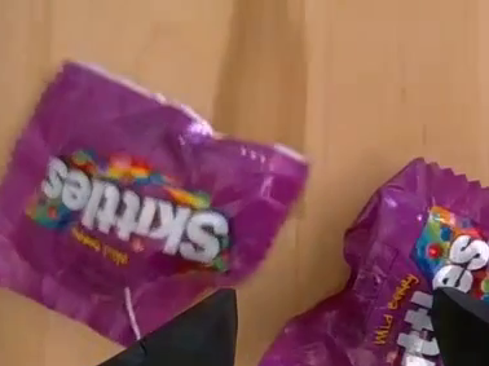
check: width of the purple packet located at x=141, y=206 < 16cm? yes
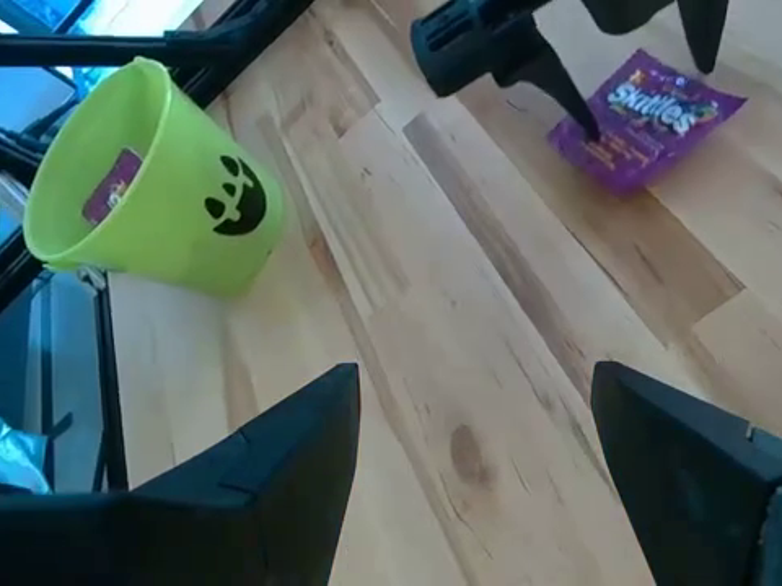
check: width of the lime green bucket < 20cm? yes
